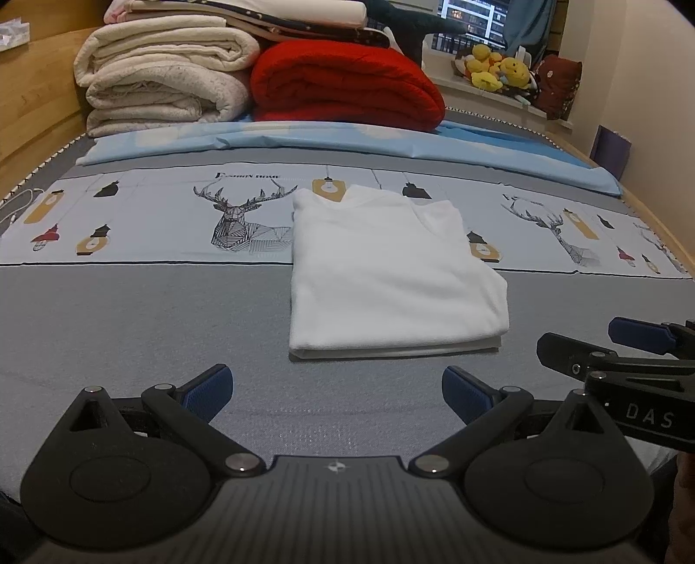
- measured depth of the point at (137, 242): 41 centimeters
- viewer distance to the point at (604, 323): 39 centimeters
- viewer distance to the point at (102, 414): 7 centimeters
- the point at (158, 313) observed depth: 33 centimeters
